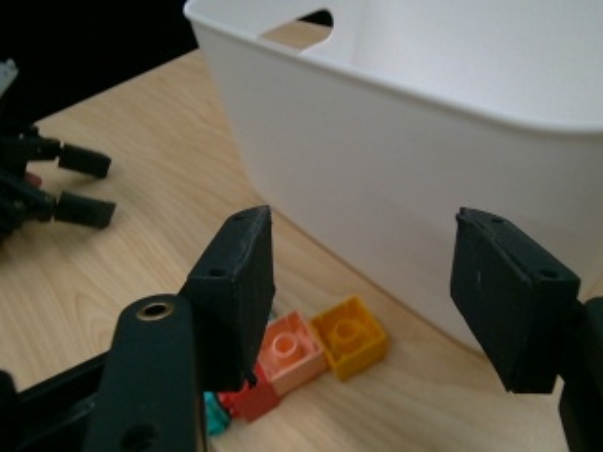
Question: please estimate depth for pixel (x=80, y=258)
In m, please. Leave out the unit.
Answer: 0.329

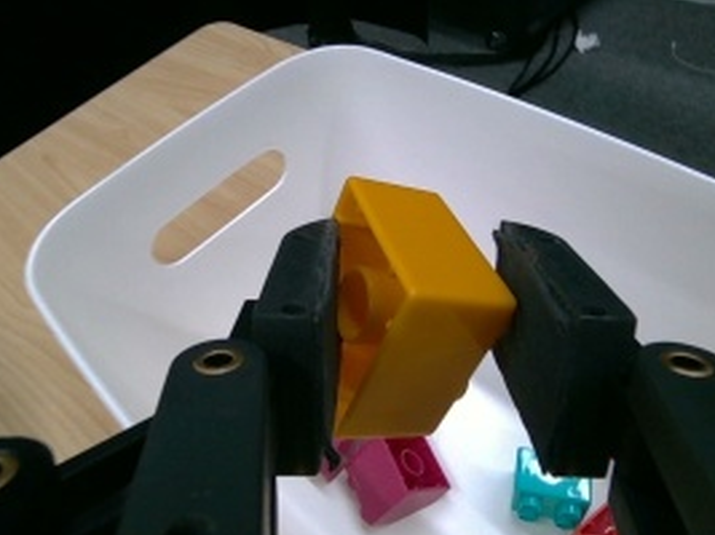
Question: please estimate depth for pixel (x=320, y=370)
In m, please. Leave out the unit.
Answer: 0.078

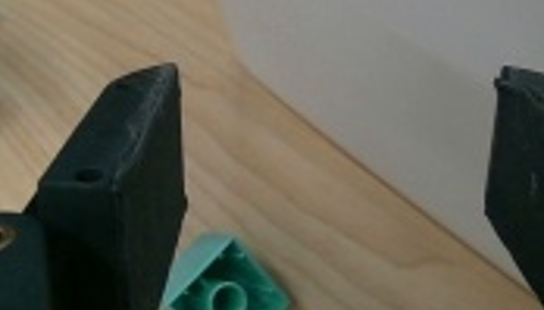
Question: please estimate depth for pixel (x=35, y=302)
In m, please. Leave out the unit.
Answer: 0.062

